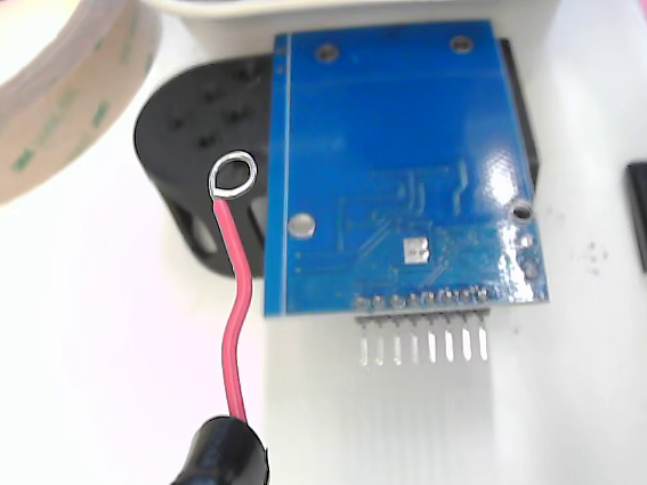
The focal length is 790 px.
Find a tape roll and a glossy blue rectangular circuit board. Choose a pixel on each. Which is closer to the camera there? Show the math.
Tape roll: pixel (25, 103), depth ≈ 34.4 cm
Glossy blue rectangular circuit board: pixel (403, 170), depth ≈ 25.8 cm
Comparison: 25.8 < 34.4
Closer to the camera: glossy blue rectangular circuit board
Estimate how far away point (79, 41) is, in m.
0.358
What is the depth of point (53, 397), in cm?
31.8
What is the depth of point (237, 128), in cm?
28.6
